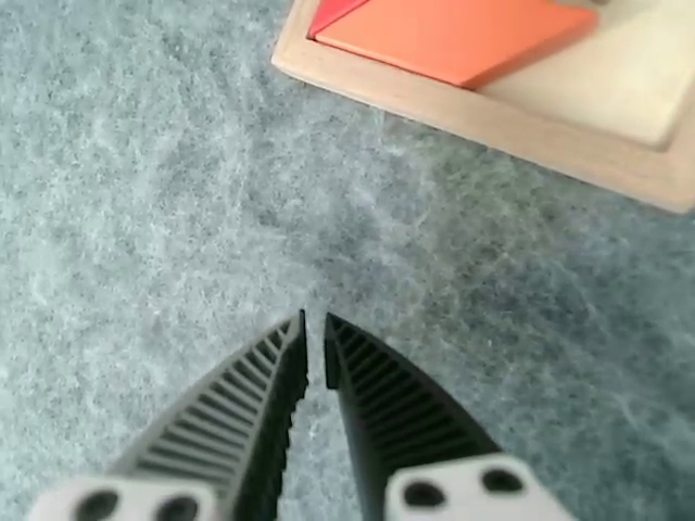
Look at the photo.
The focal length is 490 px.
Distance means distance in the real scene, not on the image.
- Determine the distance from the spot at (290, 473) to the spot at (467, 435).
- 8.3 cm
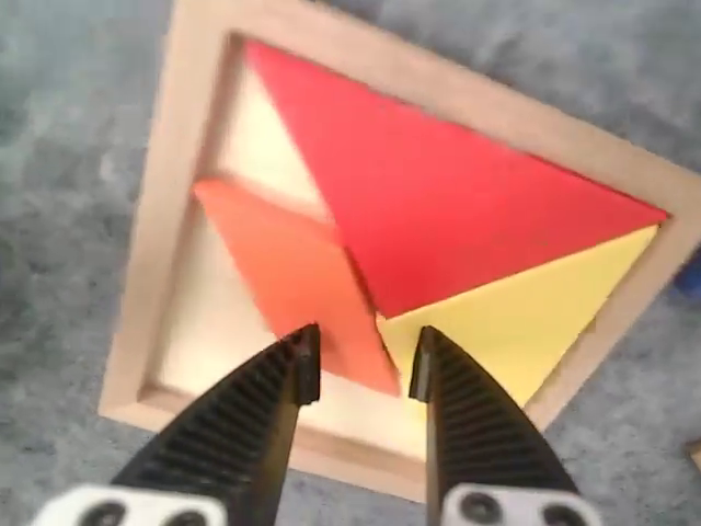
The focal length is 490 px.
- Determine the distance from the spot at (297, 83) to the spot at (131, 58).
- 3.7 cm
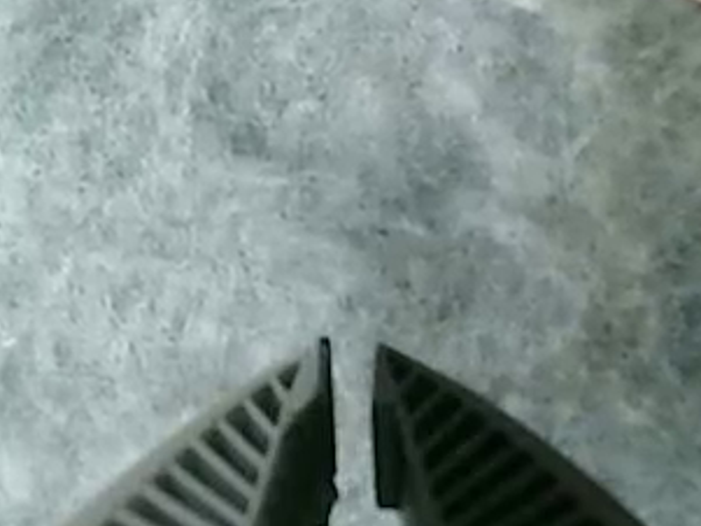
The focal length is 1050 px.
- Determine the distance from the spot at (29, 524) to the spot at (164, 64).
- 7.9 cm
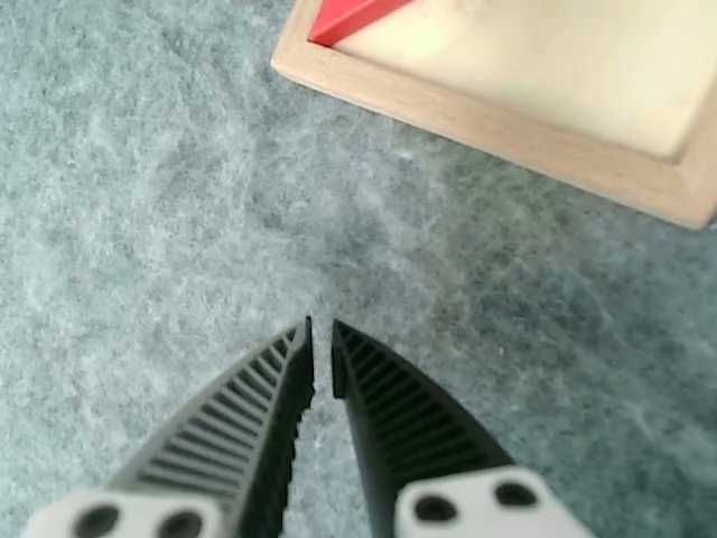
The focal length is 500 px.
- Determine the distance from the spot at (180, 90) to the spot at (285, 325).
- 9.2 cm
